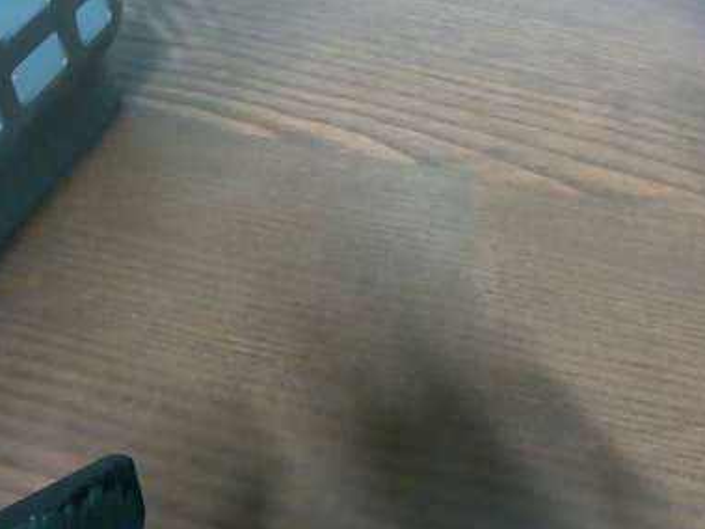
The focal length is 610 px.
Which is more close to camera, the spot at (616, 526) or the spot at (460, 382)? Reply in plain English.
The spot at (616, 526) is closer to the camera.
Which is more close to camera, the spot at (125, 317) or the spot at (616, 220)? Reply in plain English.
The spot at (125, 317) is closer to the camera.
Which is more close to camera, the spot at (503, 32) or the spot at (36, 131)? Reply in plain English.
The spot at (36, 131) is closer to the camera.
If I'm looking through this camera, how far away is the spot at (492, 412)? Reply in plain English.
Approximately 18.8 cm.
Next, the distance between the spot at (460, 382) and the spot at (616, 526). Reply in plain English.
Straight line: 6.3 cm.
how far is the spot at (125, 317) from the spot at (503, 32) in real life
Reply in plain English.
Just about 24.2 cm.
